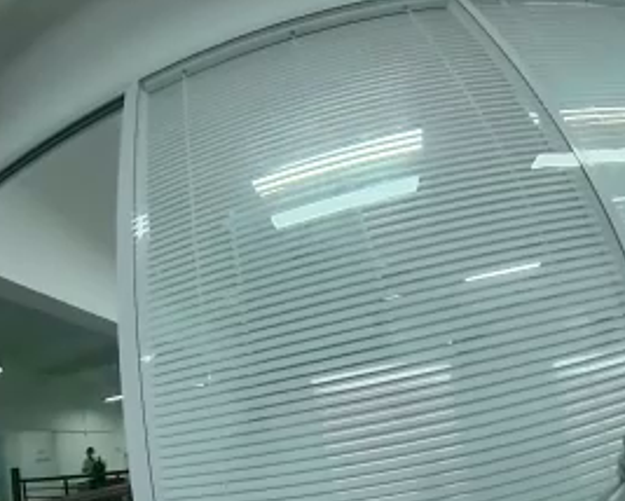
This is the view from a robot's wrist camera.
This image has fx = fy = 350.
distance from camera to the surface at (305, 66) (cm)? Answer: 106.3cm
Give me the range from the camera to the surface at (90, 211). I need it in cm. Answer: 229.2cm
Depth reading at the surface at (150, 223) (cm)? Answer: 88.9cm
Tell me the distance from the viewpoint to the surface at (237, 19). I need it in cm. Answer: 116.3cm
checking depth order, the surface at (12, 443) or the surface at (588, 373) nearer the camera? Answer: The surface at (588, 373)
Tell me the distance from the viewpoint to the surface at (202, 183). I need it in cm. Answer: 92.1cm
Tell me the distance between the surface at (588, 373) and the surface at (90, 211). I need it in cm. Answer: 276.9cm
